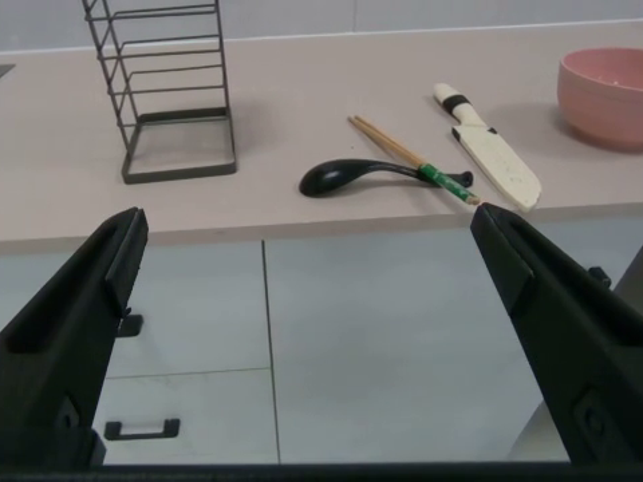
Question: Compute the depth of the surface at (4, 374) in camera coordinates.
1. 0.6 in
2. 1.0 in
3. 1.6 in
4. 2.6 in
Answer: 4. 2.6 in

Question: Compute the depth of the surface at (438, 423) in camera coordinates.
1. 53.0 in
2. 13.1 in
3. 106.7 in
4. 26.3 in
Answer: 4. 26.3 in

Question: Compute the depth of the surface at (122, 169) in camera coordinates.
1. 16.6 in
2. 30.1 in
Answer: 1. 16.6 in

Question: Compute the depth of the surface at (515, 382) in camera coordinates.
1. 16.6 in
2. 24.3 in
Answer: 2. 24.3 in

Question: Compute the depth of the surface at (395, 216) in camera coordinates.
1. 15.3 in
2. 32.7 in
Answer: 1. 15.3 in

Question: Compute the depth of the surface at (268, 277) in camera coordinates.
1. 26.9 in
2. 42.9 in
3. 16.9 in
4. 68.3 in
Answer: 3. 16.9 in

